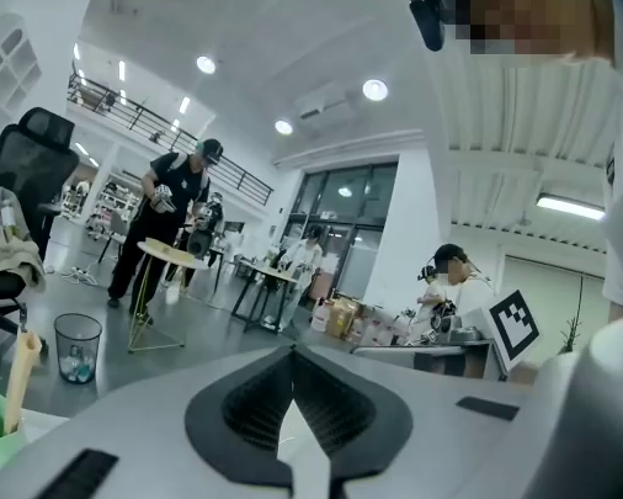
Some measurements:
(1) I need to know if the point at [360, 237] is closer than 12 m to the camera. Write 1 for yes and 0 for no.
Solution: 1
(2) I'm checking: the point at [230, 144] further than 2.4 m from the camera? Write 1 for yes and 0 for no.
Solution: 1
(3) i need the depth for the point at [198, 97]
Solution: 4.51 m
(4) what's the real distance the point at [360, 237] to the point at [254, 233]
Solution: 4.19 m
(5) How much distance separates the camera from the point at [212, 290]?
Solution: 3.17 m
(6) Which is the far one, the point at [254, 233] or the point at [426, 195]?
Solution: the point at [254, 233]
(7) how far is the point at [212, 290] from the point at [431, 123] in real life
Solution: 3.96 m
